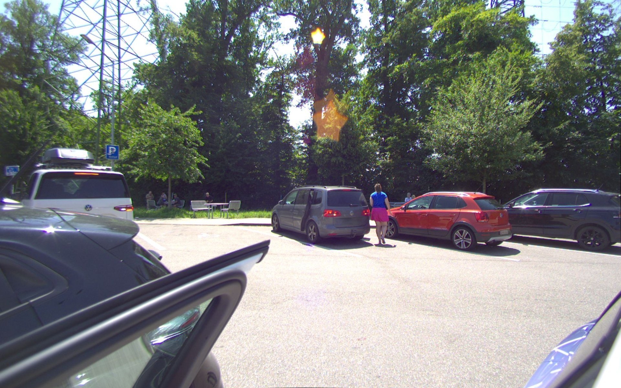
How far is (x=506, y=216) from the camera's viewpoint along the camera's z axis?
27.3ft

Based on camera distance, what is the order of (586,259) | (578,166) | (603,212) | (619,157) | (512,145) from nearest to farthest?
(586,259)
(603,212)
(512,145)
(578,166)
(619,157)

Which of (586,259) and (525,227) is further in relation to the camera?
(525,227)

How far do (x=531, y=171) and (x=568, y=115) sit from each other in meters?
5.52

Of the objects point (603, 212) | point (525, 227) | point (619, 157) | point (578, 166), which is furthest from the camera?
point (619, 157)

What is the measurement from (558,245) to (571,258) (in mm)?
1988

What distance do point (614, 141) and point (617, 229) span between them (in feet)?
57.2

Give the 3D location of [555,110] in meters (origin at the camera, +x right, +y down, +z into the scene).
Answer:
(18.77, -5.82, 24.22)

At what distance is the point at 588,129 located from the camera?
783 inches

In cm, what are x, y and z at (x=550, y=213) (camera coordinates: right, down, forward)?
(690, 63, 909)

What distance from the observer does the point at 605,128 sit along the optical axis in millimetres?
19399

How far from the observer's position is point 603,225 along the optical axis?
8346 millimetres

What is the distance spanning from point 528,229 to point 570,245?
103 centimetres

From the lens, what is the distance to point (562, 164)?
65.0ft

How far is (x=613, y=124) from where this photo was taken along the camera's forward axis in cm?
1906

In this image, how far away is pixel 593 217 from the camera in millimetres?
8380

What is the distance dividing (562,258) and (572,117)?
645 inches

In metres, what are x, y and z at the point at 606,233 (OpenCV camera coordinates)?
(7.90, 1.11, 8.46)

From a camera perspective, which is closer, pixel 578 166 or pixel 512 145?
pixel 512 145

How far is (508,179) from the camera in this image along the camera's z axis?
2031 centimetres

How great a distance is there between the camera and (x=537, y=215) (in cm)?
941

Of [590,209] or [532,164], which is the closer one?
[590,209]

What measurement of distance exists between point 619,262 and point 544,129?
1620cm
